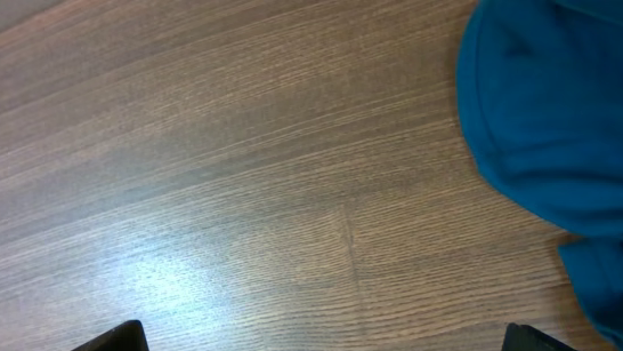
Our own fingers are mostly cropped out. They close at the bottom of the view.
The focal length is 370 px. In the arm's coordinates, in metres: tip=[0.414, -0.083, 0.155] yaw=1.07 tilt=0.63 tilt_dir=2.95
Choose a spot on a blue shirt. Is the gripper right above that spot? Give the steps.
Blue shirt: pixel (579, 73)
Going straight down, the gripper lands at: (385, 294)
Offset right in the image ≈ 0.124 m
Offset up in the image ≈ 0.138 m
Image right, in the arm's axes = (cos(yaw), sin(yaw)) = (cos(1.07), sin(1.07)) = (0.480, 0.877)
Image up, in the arm's axes = (-sin(yaw), cos(yaw)) = (-0.877, 0.480)
Move = offset right × image right + offset up × image up = 0.124 × (0.480, 0.877) + 0.138 × (-0.877, 0.480) = (-0.062, 0.175) m
Target = tip + move = (0.414, -0.083) + (-0.062, 0.175) = (0.352, 0.092) m
Length of the move = √((-0.062)² + 0.175²) = 0.186 m
Lined up (within 0.02 m)? 0.186 ≥ 0.02, so no
